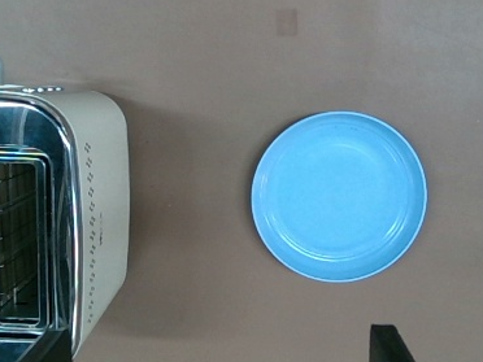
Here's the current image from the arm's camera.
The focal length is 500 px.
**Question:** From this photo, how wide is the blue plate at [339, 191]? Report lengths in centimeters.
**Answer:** 20 cm

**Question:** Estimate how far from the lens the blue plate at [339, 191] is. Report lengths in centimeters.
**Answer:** 59 cm

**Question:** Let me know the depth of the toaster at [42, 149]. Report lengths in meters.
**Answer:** 0.40 m

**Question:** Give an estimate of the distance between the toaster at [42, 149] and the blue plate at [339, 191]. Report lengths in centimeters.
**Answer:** 33 cm

